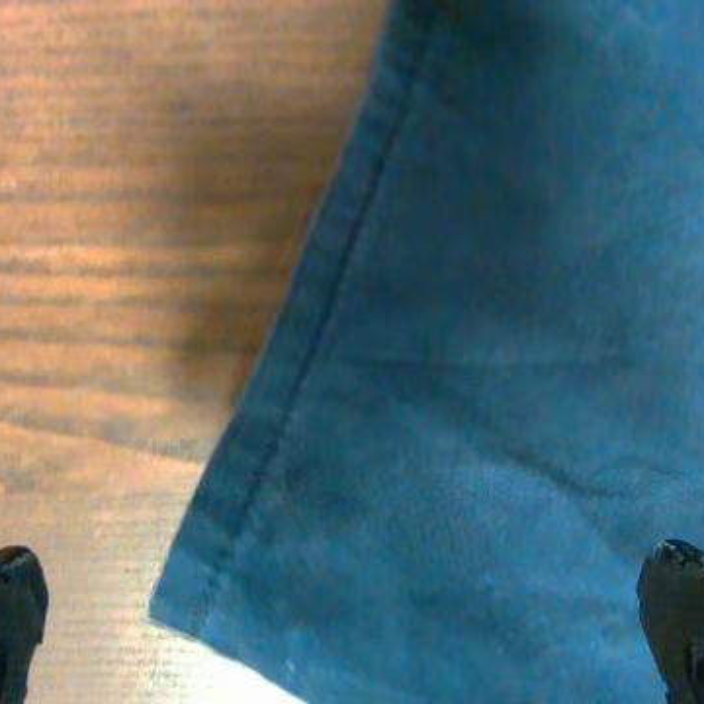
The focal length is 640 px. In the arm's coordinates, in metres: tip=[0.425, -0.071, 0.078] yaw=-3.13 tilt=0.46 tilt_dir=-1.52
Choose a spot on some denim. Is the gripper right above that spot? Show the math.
Denim: at (615, 349)
Where the gripper would land: (346, 472)
Offset right in the picture: about 0.075 m
Offset up in the picture: about 0.036 m
Picture right, in the arm's axes = (cos(yaw), sin(yaw)) = (cos(-3.13), sin(-3.13)) = (-1.000, -0.012)
Picture up, in the arm's axes = (-sin(yaw), cos(yaw)) = (0.012, -1.000)
Move = offset right * picture right + offset up * picture up = 0.075 * (-1.000, -0.012) + 0.036 * (0.012, -1.000) = (-0.075, -0.037) m
Target = tip + move = (0.425, -0.071) + (-0.075, -0.037) = (0.350, -0.108) m
Distance to move = sqrt((-0.075)^2 + (-0.037)^2) = 0.084 m
Lined up (within 0.02 m)? 0.084 >= 0.02, so no
